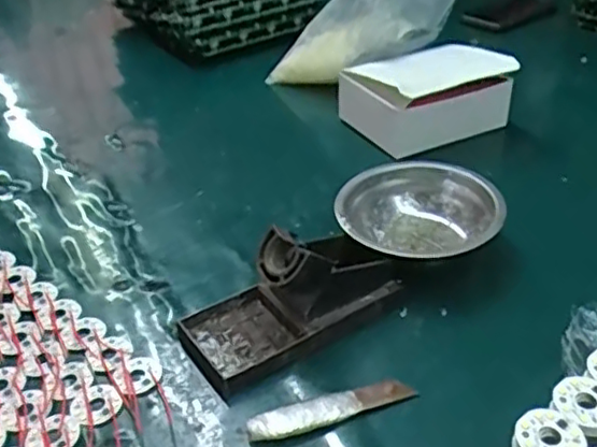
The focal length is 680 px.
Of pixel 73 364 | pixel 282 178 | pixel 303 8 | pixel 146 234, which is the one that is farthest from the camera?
pixel 303 8

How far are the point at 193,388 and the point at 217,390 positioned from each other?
0.02 meters

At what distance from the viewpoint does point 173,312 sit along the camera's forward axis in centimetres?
50.3

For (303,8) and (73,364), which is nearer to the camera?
(73,364)

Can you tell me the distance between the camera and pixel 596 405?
0.33 meters

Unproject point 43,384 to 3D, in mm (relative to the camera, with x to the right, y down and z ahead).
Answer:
(-163, 103, 445)

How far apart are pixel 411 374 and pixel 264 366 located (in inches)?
3.77

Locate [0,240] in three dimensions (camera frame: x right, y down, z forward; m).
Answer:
(-0.250, 0.014, 0.586)

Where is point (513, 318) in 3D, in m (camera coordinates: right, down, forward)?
(0.152, 0.067, 0.478)

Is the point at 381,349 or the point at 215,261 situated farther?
the point at 215,261

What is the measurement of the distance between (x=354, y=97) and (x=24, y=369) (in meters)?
0.40

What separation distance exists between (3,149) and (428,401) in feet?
1.70

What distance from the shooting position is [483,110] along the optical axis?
67.7cm

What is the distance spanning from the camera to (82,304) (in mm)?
504

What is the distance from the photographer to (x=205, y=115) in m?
0.77

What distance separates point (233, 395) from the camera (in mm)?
435

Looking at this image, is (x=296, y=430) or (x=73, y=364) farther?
(x=73, y=364)

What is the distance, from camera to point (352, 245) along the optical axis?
512 millimetres

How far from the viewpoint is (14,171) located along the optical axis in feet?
2.25

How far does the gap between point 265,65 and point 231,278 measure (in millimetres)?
395

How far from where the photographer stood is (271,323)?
483 mm

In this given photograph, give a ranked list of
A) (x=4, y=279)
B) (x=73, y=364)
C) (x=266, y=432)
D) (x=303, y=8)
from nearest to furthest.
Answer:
1. (x=266, y=432)
2. (x=73, y=364)
3. (x=4, y=279)
4. (x=303, y=8)

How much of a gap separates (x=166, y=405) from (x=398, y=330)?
0.16 metres
